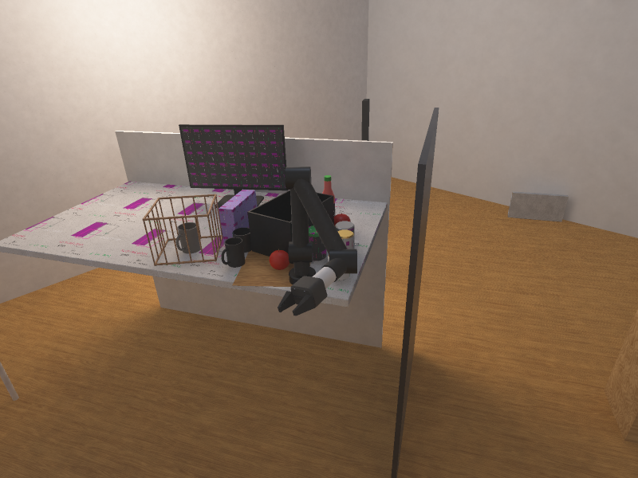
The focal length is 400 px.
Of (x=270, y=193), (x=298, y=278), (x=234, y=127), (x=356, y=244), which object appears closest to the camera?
(x=298, y=278)

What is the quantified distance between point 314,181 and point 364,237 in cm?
54.1

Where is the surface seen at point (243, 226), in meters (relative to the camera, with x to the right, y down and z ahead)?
(-0.316, -0.052, 1.666)

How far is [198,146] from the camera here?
194.1cm

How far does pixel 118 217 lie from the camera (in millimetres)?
1921

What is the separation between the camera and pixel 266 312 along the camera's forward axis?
101.29 inches

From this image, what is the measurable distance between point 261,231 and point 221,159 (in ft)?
2.08

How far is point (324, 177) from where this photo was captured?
1651 mm

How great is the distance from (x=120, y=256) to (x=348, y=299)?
941 millimetres

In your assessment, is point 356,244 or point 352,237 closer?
point 352,237

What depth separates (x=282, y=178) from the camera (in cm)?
194.8

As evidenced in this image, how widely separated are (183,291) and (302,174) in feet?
5.97

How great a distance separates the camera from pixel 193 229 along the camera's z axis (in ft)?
5.07

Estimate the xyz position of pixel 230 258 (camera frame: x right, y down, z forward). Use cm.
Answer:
(-32.2, 7.2, 145.6)

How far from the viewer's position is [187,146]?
1.95 m

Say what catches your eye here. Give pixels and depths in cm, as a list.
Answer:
- box [237,212]: 159.6 cm
- monitor [234,157]: 193.7 cm
- mug [191,237]: 155.0 cm

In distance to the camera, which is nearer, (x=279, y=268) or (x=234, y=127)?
(x=279, y=268)

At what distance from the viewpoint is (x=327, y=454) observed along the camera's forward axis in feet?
5.96
